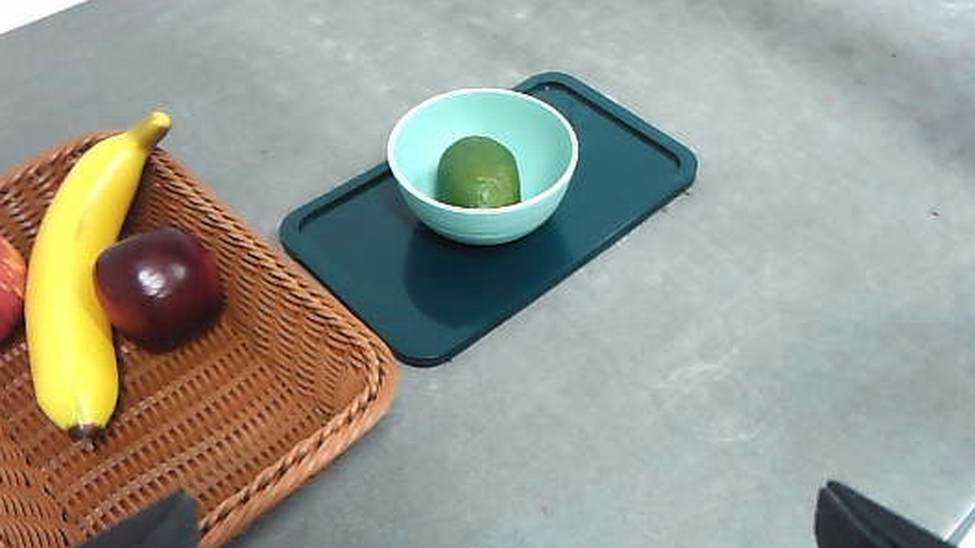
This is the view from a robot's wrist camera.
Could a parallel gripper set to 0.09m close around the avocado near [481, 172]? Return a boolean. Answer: True
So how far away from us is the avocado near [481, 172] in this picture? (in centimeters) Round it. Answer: About 51cm.
